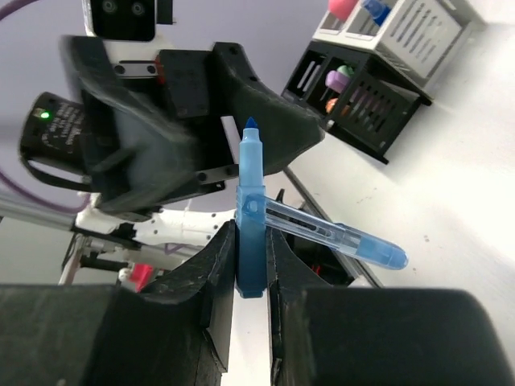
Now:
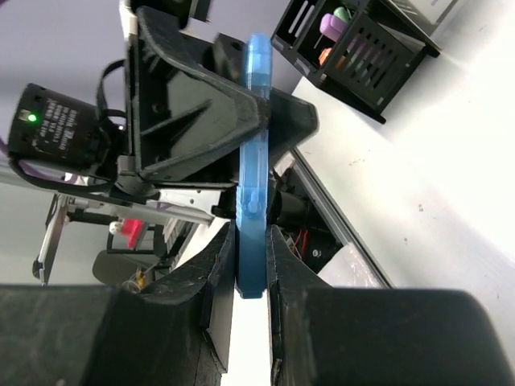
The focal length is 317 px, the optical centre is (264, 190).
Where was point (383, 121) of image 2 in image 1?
[386, 162]
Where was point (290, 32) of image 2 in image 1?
[298, 87]
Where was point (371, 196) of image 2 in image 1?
[379, 231]
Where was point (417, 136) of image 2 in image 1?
[418, 174]
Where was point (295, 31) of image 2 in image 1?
[303, 87]
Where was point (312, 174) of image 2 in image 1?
[322, 214]
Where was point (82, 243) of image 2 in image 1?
hidden
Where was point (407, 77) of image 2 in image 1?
[405, 123]
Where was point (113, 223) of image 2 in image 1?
[122, 270]
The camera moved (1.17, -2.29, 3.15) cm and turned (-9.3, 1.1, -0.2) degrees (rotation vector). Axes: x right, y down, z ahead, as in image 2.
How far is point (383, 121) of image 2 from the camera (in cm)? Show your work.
Match in image 1: (386, 162)
Lens distortion: small
Corrected for the turn = (386, 162) rotated by (9.3, -1.1, 0.2) degrees = (383, 110)
Shift in y = 110 - 121 = -11 px
Pixels from centre = 110 - 190 = -80 px
Depth = (focal length * move down - pixels from centre * move ahead) / shift = (317 * (-2.29) - (-80) * 3.15) / (-11) = (-725.93 - (-252)) / (-11) = -473.93 / (-11) = 43.1 cm
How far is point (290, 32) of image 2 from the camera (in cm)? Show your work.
Match in image 1: (298, 87)
Lens distortion: small
Corrected for the turn = (298, 87) rotated by (9.3, -1.1, 0.2) degrees = (294, 27)
Shift in y = 27 - 32 = -5 px, too small to triangulate
Depth ≈ 49.3 cm
